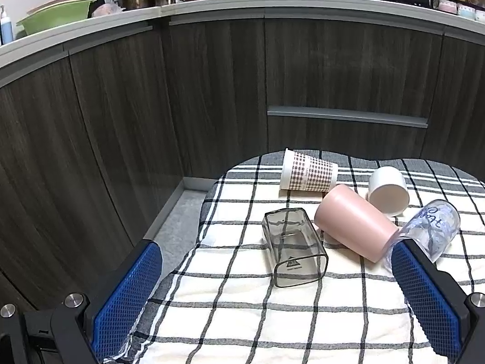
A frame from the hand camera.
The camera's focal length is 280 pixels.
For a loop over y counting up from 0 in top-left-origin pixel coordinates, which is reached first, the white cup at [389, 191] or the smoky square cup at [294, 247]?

the white cup

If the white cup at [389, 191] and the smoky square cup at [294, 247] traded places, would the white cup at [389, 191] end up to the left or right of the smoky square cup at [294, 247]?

left

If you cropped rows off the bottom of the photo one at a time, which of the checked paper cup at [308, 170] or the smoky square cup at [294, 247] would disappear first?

the smoky square cup

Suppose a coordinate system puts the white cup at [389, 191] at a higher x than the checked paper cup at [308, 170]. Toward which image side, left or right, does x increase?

right

